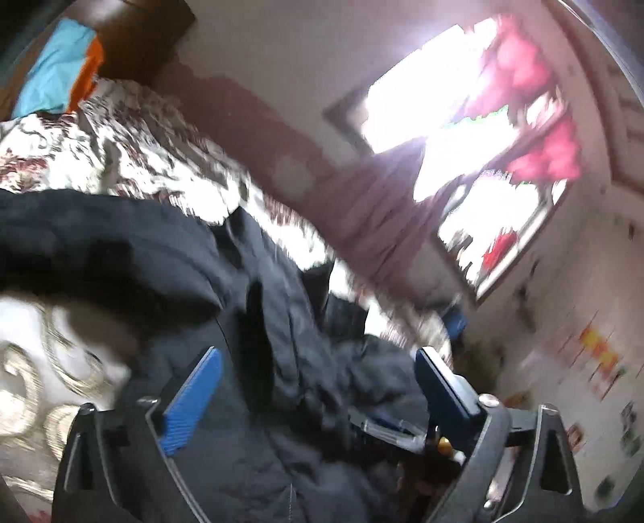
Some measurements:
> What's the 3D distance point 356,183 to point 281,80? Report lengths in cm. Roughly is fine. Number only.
64
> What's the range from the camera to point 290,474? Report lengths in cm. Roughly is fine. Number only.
13
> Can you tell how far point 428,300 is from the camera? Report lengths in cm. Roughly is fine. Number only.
157
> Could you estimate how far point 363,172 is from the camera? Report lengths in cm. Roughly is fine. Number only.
113
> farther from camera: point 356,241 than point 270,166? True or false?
true
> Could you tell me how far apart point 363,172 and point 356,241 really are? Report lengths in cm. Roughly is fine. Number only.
35
